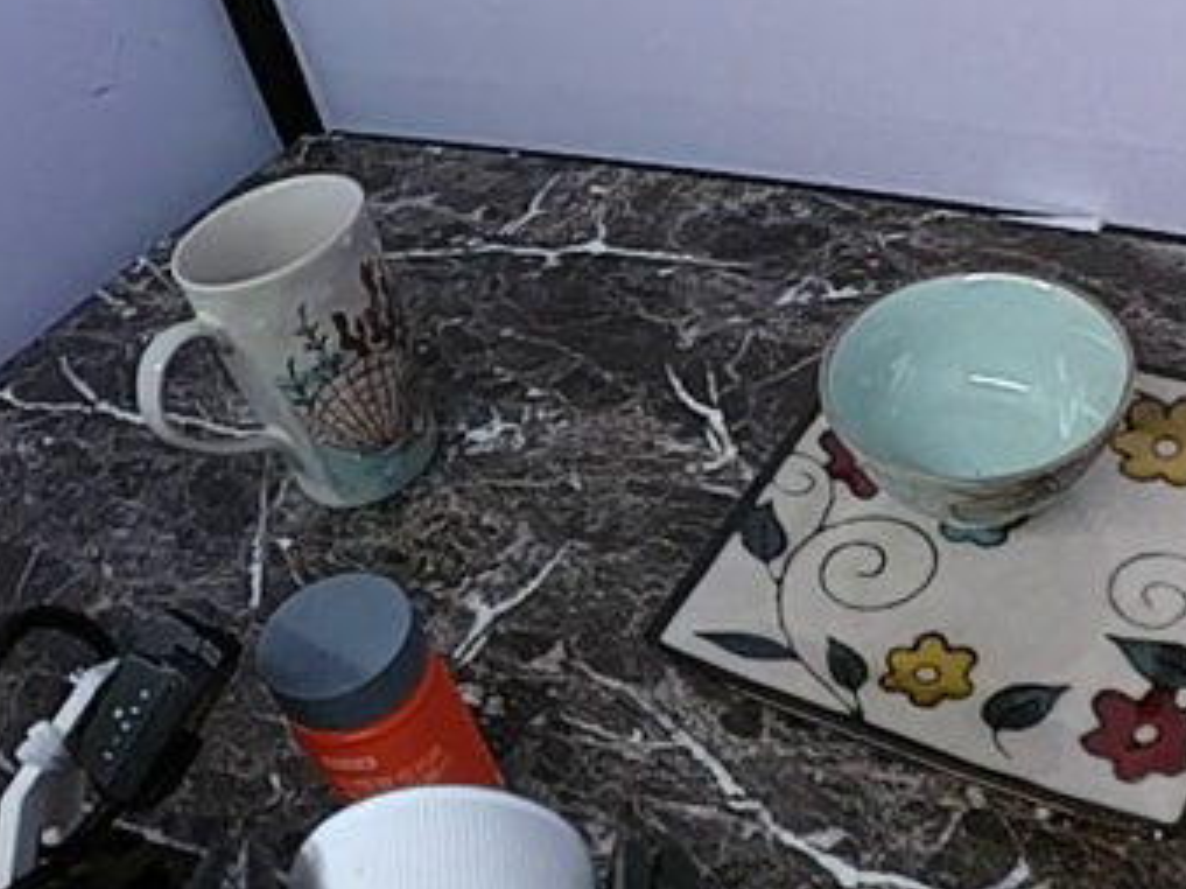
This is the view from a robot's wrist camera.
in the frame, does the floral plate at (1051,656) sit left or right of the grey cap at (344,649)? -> Right
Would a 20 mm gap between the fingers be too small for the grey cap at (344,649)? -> Yes
